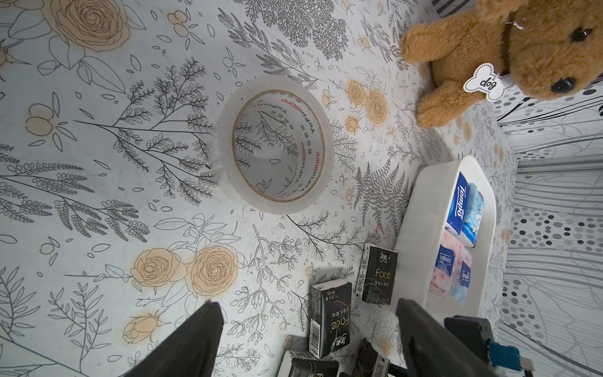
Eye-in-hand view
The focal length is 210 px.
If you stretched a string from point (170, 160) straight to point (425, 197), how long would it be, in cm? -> 30.9 cm
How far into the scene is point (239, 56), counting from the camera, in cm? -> 18.7 cm
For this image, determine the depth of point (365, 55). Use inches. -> 10.8 in
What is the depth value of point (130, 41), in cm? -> 14.6 cm
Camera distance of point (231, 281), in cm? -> 18.5 cm
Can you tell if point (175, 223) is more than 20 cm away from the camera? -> no
